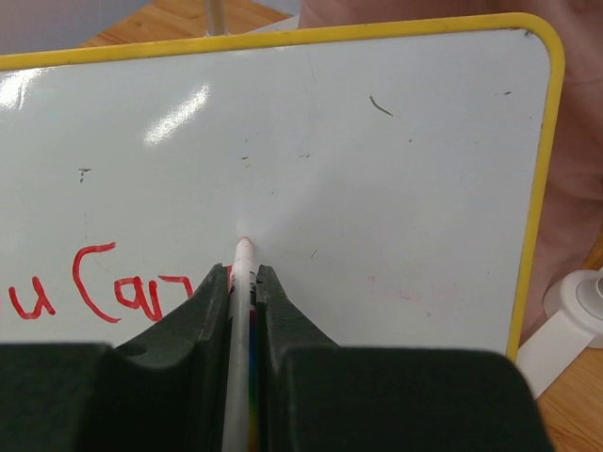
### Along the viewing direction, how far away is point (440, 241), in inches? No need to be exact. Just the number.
8

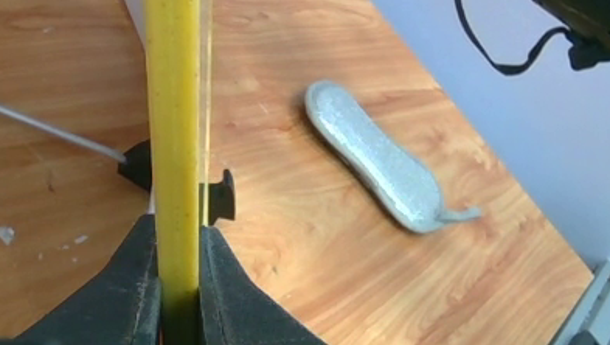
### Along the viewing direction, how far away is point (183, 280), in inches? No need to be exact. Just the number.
4

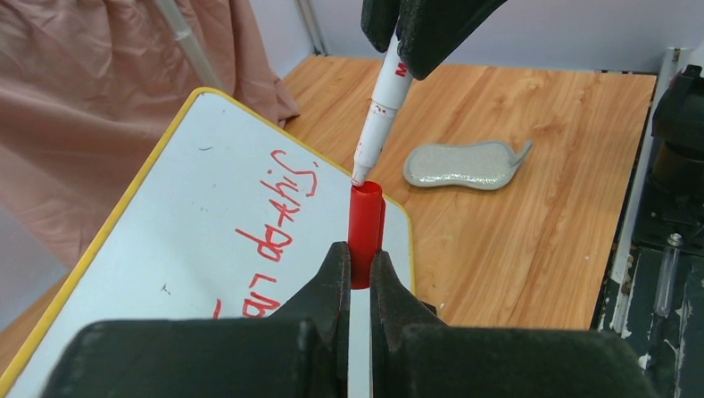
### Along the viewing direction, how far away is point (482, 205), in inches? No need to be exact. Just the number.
19

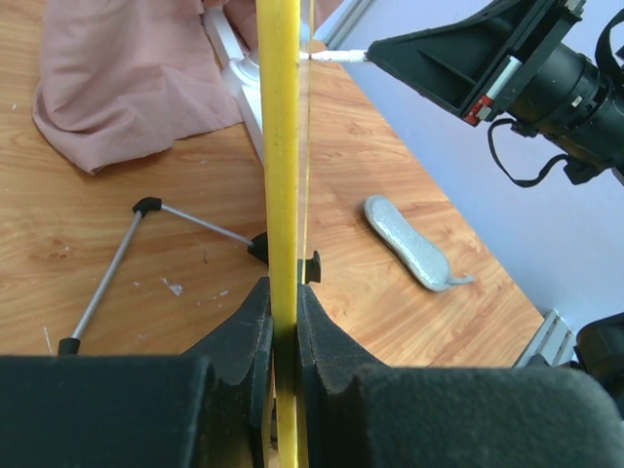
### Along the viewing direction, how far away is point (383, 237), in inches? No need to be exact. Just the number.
21

